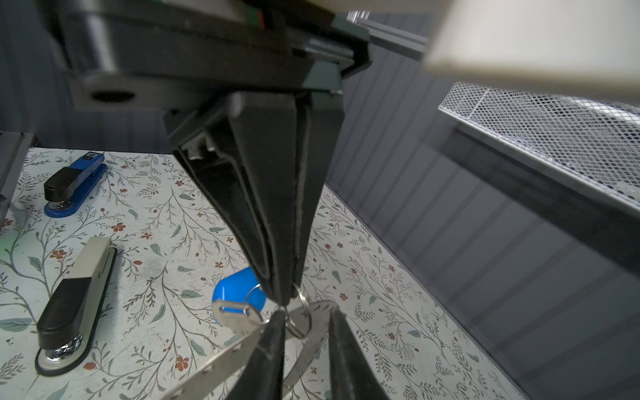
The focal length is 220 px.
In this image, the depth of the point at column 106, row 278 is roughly 318mm.
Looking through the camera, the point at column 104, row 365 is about 253mm away.
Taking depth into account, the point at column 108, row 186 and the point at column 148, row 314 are 282mm apart.
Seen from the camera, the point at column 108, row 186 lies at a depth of 445mm.
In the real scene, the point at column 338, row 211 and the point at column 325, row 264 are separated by 223mm, point to point.
